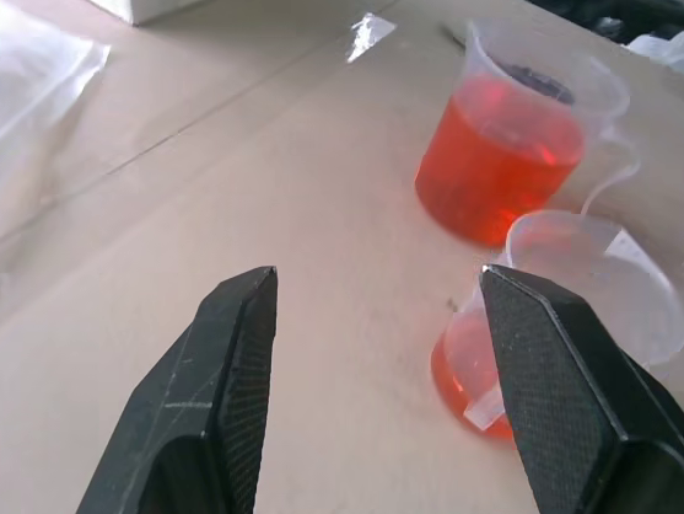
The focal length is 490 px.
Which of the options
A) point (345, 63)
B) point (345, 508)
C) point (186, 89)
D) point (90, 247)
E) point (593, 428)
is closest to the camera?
point (593, 428)

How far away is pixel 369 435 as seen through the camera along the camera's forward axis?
20.1 centimetres

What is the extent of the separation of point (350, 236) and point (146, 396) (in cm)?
21.8

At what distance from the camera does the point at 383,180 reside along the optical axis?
319 millimetres

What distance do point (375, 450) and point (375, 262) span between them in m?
0.105

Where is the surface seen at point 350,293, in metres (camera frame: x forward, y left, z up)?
(0.251, -0.004, -0.019)

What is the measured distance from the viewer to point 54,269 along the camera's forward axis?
21.2 cm

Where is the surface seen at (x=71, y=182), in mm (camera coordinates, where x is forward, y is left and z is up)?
(248, 140, 39)

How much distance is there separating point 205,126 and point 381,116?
0.440 ft

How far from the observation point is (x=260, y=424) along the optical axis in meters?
0.076

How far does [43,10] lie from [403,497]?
15.40 inches

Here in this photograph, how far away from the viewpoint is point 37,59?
0.968 ft

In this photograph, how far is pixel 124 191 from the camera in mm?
255

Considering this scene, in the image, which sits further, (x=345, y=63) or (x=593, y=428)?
(x=345, y=63)

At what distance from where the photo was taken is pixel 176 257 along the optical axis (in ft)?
0.766

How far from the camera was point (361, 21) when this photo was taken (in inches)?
18.43

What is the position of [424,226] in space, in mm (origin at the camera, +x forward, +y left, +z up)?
(299, -50, 18)

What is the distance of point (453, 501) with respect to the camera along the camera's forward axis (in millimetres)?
194

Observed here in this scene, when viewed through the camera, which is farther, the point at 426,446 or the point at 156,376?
the point at 426,446

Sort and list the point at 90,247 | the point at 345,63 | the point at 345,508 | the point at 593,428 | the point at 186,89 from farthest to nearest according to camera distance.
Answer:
1. the point at 345,63
2. the point at 186,89
3. the point at 90,247
4. the point at 345,508
5. the point at 593,428

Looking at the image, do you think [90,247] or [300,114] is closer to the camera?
[90,247]

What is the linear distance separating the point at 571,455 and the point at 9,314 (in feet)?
0.687

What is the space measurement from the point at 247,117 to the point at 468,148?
0.486 ft
